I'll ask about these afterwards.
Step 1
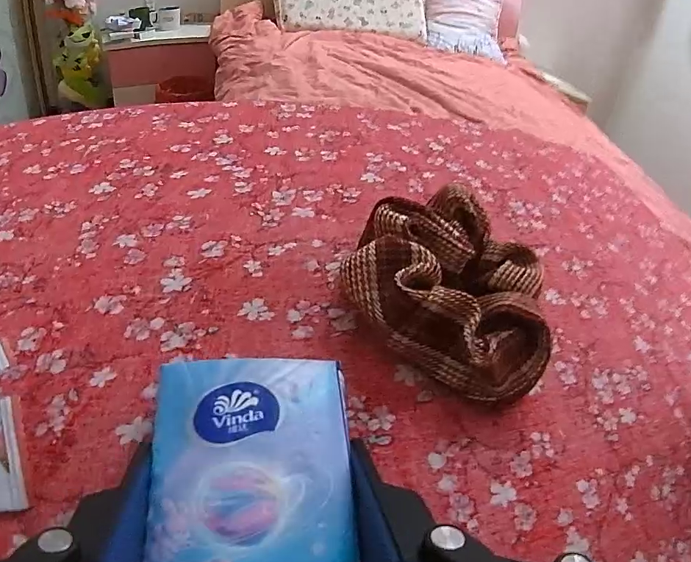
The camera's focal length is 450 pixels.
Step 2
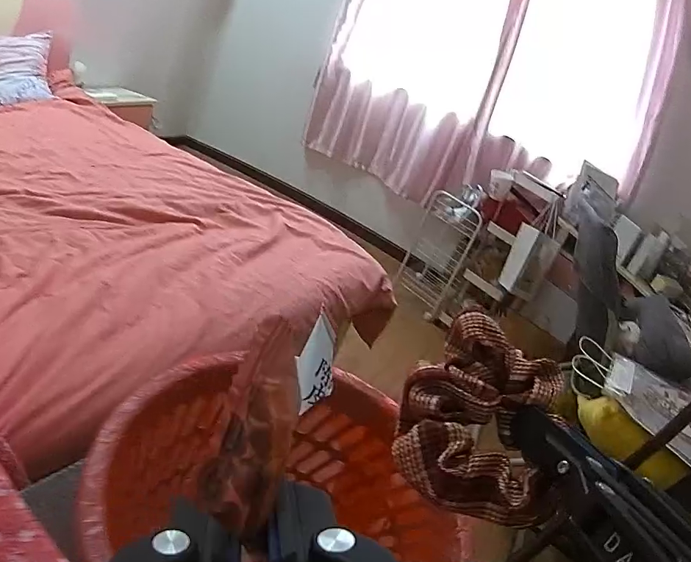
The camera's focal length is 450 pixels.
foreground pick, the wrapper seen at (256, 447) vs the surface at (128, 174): the wrapper seen at (256, 447)
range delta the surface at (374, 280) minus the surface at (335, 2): -1.094 m
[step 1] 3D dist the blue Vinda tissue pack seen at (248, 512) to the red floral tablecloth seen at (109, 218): 0.162 m
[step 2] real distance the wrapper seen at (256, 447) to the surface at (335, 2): 2.798 m
